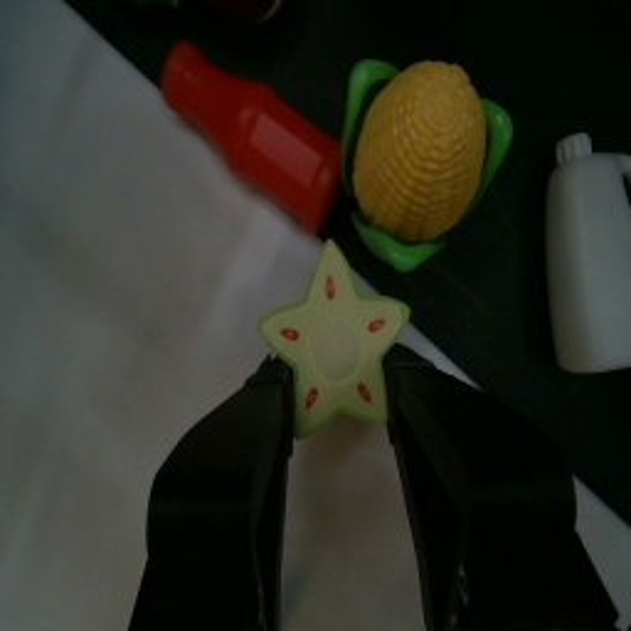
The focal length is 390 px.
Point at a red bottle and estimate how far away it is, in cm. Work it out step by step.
Location: (262, 139)
Edge pixels: (168, 61), (335, 197)
Span in the image = sqrt((335 - 168)^2 + (197 - 61)^2) = 215 px
Actual span: about 8.1 cm
Distance from the camera = focal length * actual span / span in the image = 390 * 8.1 / 215 = 14.7 cm
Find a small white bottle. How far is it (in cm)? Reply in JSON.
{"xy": [587, 213], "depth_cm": 14.9}
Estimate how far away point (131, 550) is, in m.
0.18
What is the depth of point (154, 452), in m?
0.18
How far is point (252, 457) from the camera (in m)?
0.08
